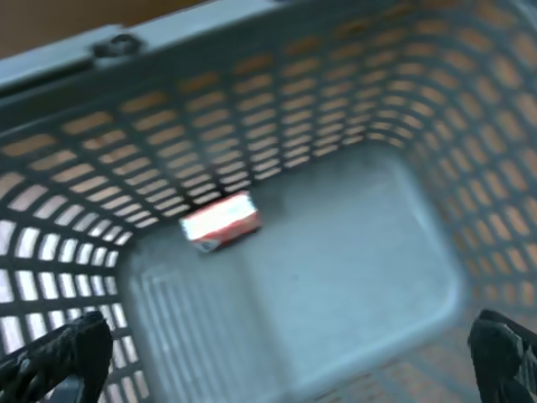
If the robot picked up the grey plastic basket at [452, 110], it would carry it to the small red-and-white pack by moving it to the left in the frame.
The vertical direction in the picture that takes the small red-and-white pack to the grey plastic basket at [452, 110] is up.
